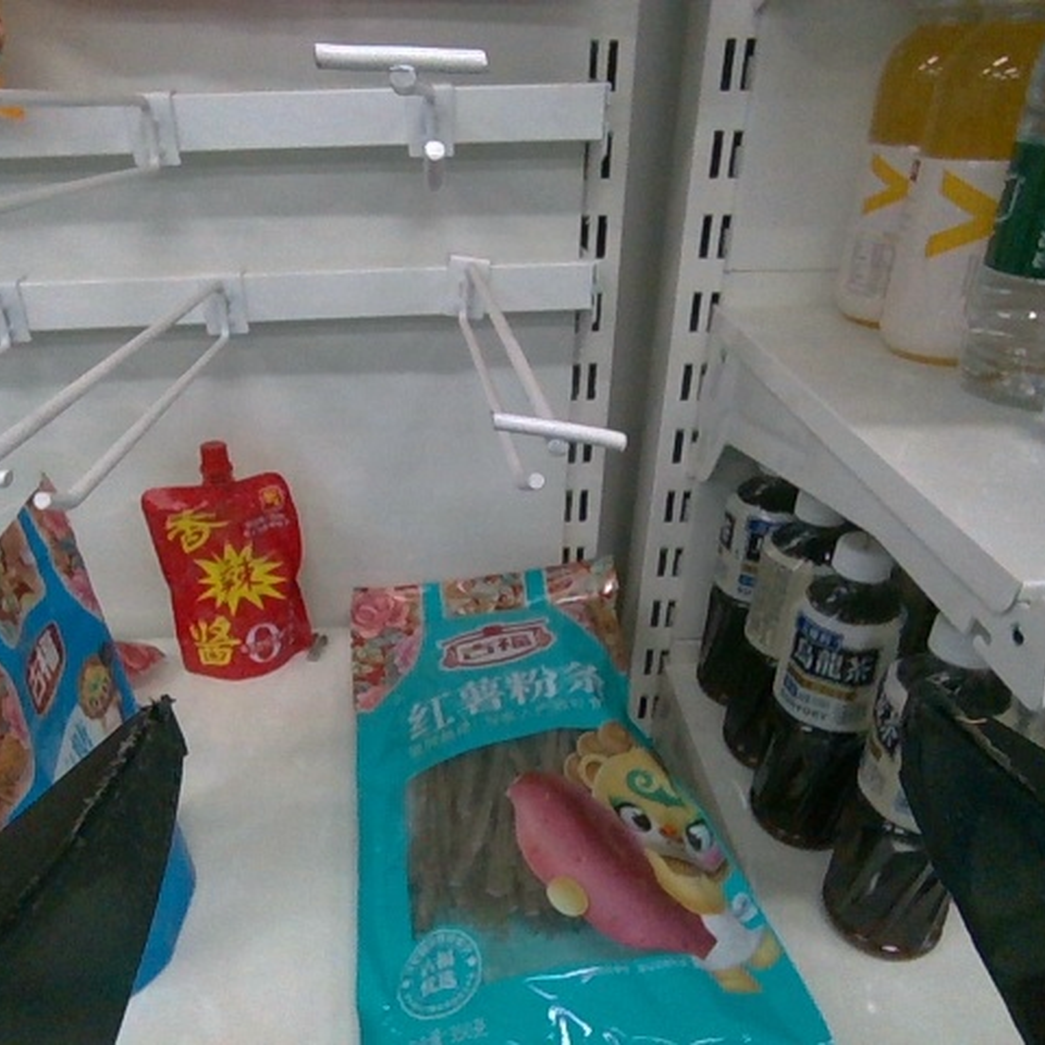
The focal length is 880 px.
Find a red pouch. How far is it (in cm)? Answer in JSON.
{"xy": [227, 534], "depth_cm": 59.0}
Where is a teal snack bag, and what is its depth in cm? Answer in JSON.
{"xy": [556, 893], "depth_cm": 41.6}
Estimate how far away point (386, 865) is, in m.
0.464
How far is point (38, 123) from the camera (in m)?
0.465
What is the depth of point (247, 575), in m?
0.607
